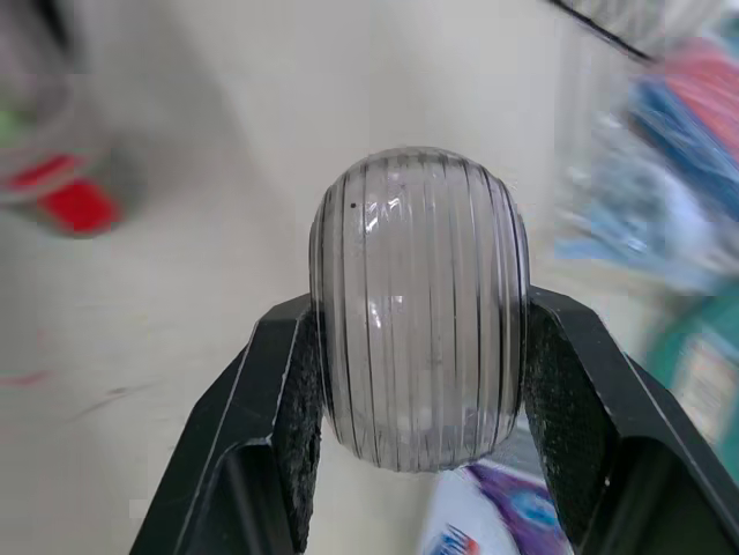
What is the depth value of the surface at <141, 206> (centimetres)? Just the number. 20.4
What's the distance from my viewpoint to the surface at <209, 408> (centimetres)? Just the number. 6.4
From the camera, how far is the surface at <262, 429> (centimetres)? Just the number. 6.0
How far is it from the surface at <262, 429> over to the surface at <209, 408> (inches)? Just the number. 0.4
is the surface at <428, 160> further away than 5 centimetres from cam Yep.
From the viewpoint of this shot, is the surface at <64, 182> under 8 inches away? Yep.
